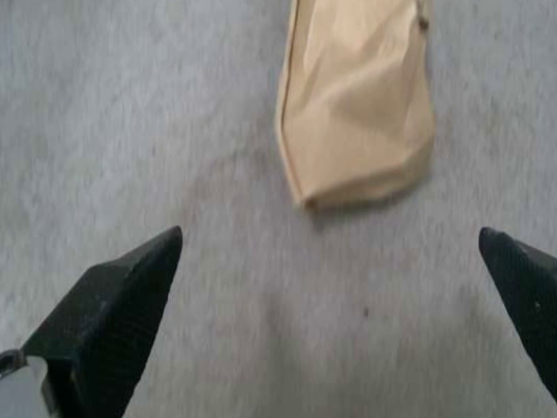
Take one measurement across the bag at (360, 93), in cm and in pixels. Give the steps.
Real span ≈ 7.4 cm
Edge pixels: (278, 93), (430, 93)
Span in the image = 430 - 278 = 152 px
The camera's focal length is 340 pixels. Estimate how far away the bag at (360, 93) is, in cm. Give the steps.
Distance = focal length · real span / span in the image = 340 · 7.4 / 152 = 16.6 cm
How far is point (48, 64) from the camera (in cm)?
20.4
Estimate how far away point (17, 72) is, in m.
0.203
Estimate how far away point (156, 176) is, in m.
0.186
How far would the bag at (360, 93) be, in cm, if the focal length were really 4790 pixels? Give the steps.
Distance = focal length · real span / span in the image = 4790 · 7.4 / 152 = 233.2 cm
